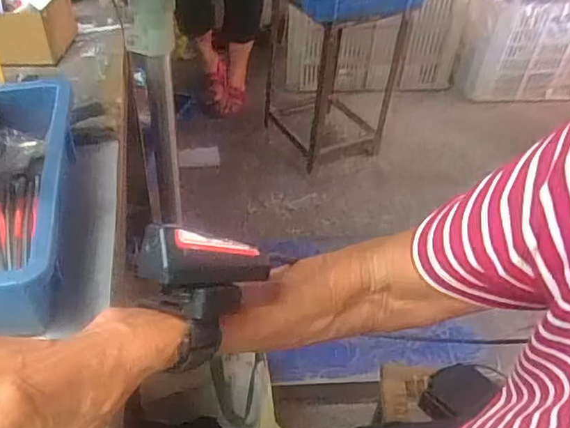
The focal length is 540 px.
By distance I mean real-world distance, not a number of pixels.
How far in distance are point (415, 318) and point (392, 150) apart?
1432 millimetres

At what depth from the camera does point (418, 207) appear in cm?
163.1

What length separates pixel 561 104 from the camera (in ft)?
6.56

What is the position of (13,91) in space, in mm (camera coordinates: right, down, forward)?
(-279, -125, 537)

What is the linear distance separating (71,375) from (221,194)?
4.457ft

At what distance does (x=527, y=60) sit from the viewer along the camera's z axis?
1.89 metres

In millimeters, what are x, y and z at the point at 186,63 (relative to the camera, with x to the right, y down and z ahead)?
(-391, -558, 2134)

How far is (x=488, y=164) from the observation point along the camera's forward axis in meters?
1.89

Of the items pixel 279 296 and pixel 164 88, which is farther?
pixel 164 88

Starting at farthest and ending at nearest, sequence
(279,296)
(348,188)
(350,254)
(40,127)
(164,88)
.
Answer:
(348,188), (164,88), (40,127), (350,254), (279,296)

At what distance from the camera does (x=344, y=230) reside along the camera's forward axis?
154.5cm

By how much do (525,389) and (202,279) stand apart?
0.21 metres

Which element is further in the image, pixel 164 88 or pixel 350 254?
pixel 164 88

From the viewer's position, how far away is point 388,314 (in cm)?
38.3

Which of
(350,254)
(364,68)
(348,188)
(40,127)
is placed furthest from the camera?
(364,68)

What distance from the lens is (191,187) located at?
157.6 cm

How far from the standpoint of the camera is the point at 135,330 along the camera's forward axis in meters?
0.28

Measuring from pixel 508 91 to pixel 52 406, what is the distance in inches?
77.10

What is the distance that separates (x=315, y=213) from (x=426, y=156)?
0.45 m

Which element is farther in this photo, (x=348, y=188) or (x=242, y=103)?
(x=242, y=103)

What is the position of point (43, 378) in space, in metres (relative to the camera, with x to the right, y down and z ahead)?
(-0.110, 0.075, 0.223)

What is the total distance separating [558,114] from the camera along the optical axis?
2044 millimetres
